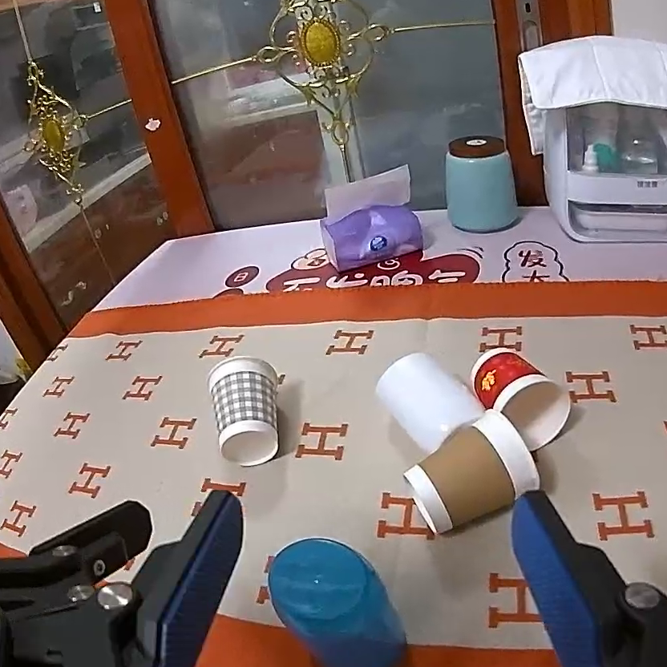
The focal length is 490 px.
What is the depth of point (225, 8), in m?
0.663
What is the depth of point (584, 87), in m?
0.504
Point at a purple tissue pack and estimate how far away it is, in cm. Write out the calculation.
Position in the image: (368, 234)
Opposite edges: (324, 248), (418, 220)
Apparent size = sqrt((418 - 324)**2 + (248 - 220)**2) = 98 px
True size ~ 14.2 cm
Depth = focal length * true size / apparent size = 490 * 14.2 / 98 = 71.0 cm
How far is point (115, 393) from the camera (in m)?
0.570
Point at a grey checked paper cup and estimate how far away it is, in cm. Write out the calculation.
Position in the image: (244, 386)
Opposite edges: (242, 357), (244, 466)
Apparent size = sqrt((244 - 242)**2 + (466 - 357)**2) = 109 px
True size ~ 10.3 cm
Depth = focal length * true size / apparent size = 490 * 10.3 / 109 = 46.3 cm
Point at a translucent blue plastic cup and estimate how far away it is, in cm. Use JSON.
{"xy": [328, 596], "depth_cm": 23.5}
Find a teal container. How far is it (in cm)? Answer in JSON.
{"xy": [479, 169], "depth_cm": 66.7}
